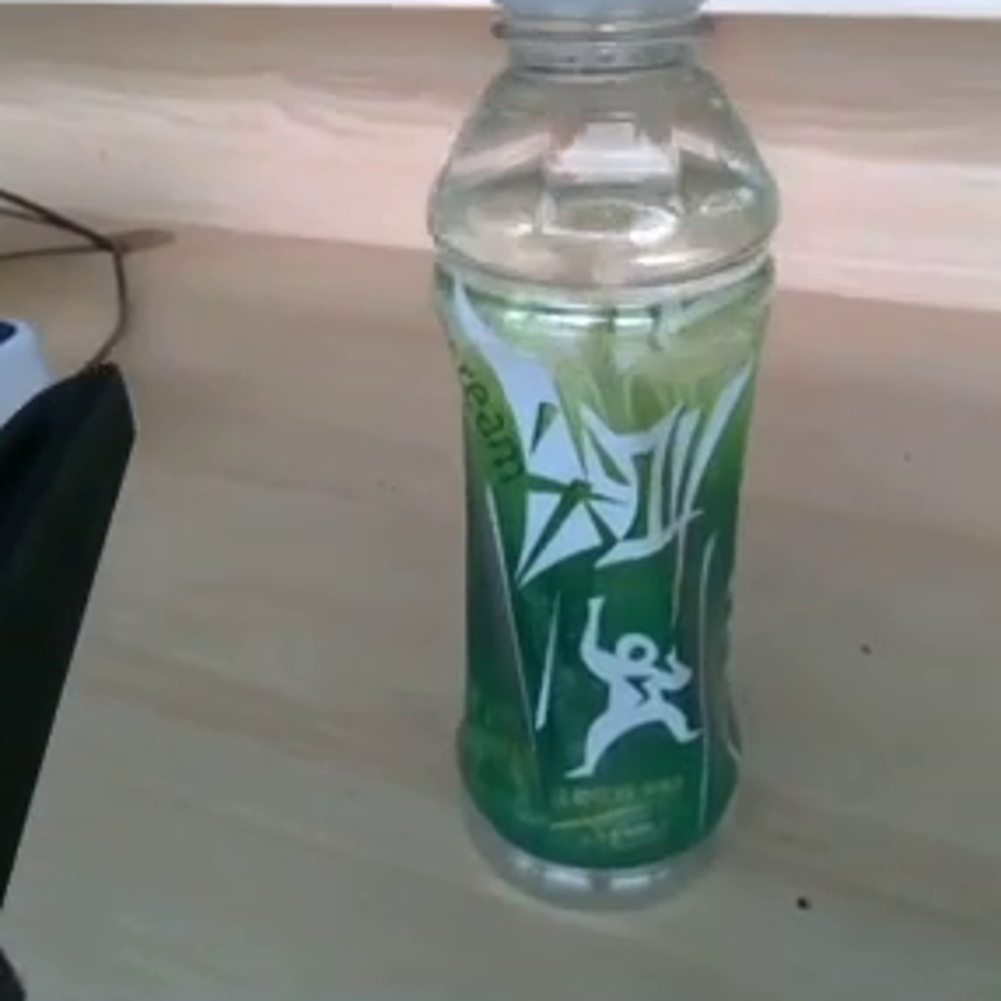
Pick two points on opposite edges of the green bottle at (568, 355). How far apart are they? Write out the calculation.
True span ≈ 5.9 cm
Edges: (453, 355), (761, 355)
Apparent span = 761 − 453 = 308 px
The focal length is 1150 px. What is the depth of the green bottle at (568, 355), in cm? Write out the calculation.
Depth = focal length × true span / apparent span = 1150 × 5.9 / 308 = 22.0 cm
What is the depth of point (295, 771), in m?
0.322
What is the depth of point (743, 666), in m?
0.353
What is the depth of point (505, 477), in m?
0.226
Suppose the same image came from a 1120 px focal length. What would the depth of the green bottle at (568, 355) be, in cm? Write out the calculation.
Depth = focal length × true span / apparent span = 1120 × 5.9 / 308 = 21.5 cm
